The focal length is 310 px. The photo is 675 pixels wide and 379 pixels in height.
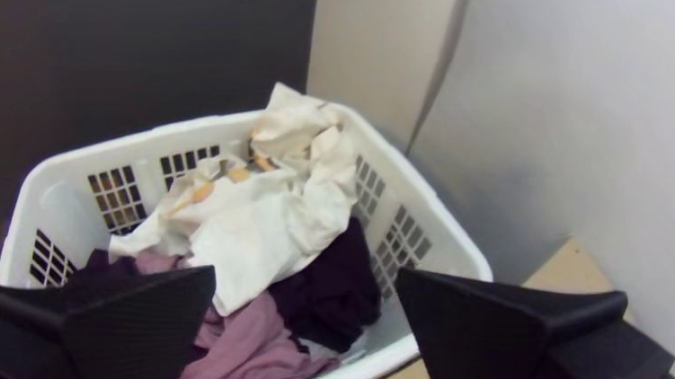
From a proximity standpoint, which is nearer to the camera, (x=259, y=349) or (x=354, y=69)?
(x=259, y=349)

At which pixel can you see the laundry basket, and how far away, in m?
[424, 194], 0.398 m

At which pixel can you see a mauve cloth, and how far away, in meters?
(254,356), 0.273 meters

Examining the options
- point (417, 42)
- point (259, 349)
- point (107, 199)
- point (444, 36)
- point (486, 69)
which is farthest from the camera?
point (417, 42)

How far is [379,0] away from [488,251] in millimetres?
636

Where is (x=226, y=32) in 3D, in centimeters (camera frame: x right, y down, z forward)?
(-32.6, -48.5, 82.0)

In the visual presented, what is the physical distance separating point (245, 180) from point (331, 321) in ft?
0.729

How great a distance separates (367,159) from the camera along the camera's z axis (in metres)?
0.485

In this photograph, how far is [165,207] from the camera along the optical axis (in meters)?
0.422

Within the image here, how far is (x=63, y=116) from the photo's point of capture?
2.151 ft

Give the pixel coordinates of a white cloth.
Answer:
(254, 232)

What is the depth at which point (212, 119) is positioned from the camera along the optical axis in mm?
440

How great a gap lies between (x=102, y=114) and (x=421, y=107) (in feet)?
3.013

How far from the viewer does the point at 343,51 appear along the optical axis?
0.864 metres

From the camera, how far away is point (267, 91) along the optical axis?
1.047 meters

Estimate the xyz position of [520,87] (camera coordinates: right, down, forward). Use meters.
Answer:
(0.318, -0.173, 0.445)

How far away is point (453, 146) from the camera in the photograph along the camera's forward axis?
0.609m

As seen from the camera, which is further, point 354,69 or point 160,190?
point 354,69

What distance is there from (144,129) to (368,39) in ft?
2.471

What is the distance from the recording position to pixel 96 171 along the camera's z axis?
363mm
